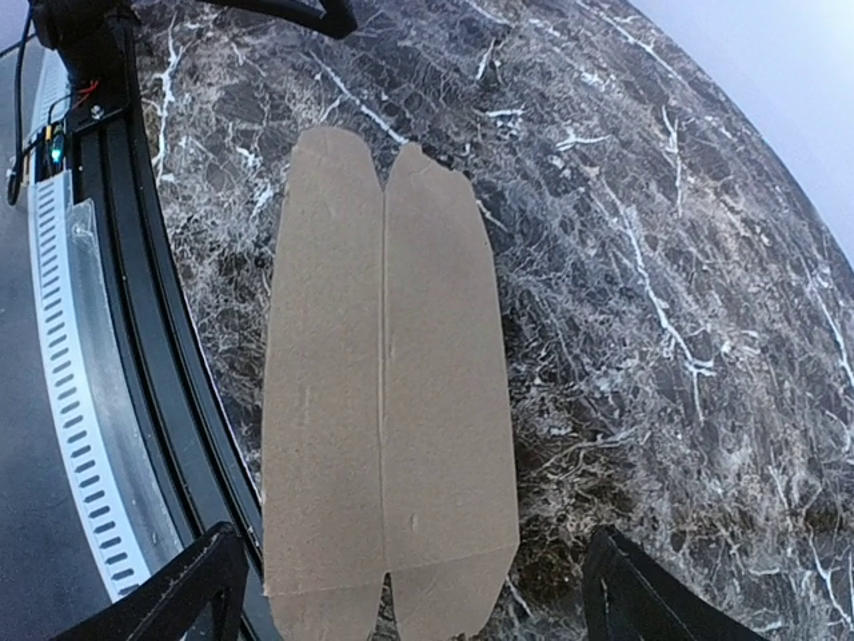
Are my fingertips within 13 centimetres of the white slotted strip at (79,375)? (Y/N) N
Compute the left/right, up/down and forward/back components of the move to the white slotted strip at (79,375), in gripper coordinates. left by 24.0 centimetres, then down by 6.2 centimetres, then forward by 15.9 centimetres
